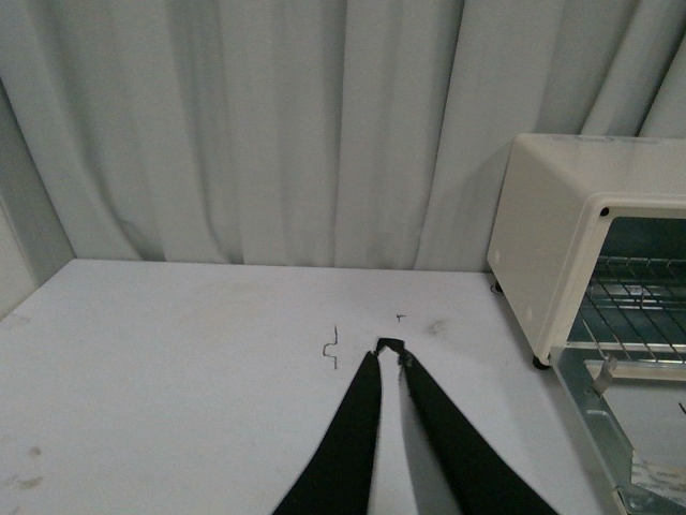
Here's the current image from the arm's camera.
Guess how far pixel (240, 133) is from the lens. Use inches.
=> Estimated at 19.3 in.
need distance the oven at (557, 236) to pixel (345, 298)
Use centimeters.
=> The distance is about 26.2 cm.
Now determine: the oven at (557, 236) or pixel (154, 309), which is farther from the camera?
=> I think pixel (154, 309).
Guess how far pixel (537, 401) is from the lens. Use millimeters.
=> Its depth is about 400 mm.
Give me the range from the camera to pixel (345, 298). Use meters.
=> Around 0.545 m.
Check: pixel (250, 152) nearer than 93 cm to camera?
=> Yes
